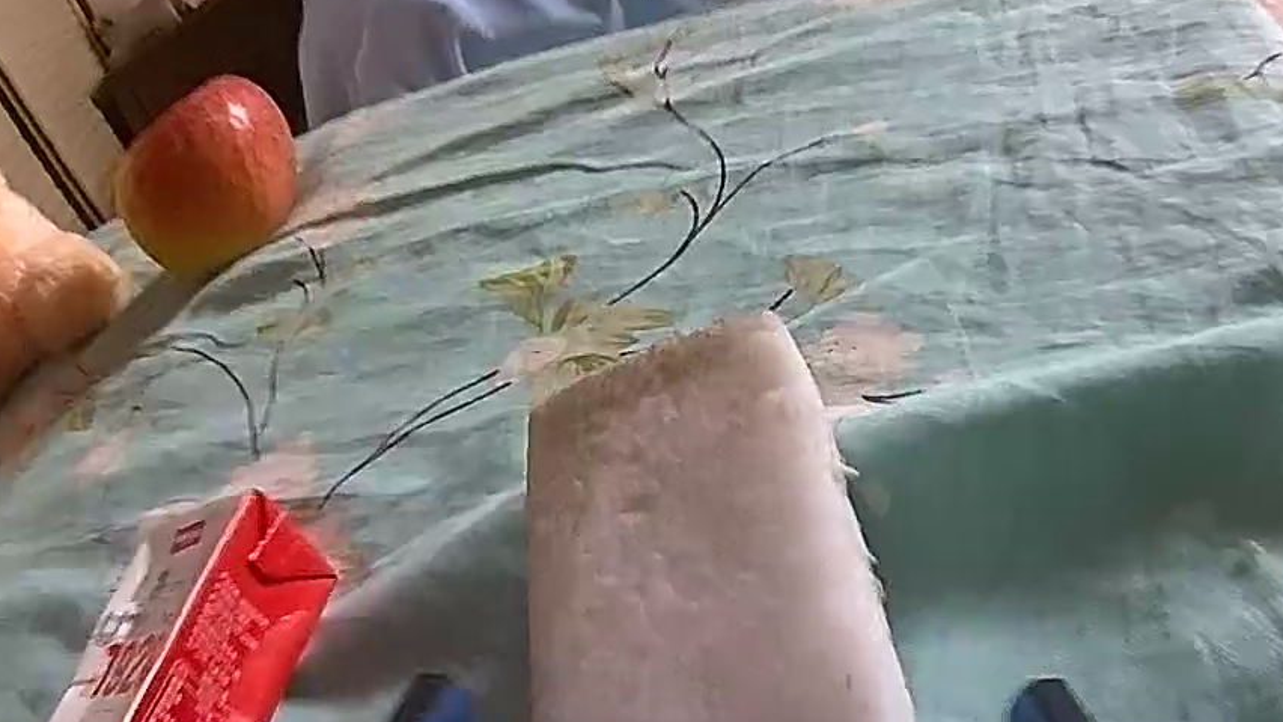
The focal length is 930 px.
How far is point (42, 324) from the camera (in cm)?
39.0
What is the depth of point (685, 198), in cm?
26.9
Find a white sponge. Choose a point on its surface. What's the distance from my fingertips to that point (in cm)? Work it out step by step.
Where the fingertips would meet: pixel (739, 700), depth ≈ 12.9 cm
White sponge: pixel (716, 686), depth ≈ 11.6 cm
Forward = object depth - fingertip depth = 11.6 - 12.9 = -1.3 cm
Right of the fingertips ≈ -0.3 cm
Down from the fingertips ≈ -0.6 cm
Total distance = √(forward² + right² + down²) = √((-1.3)² + (-0.3)² + (-0.6)²) = 1.5 cm
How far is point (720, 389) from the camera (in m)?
0.14
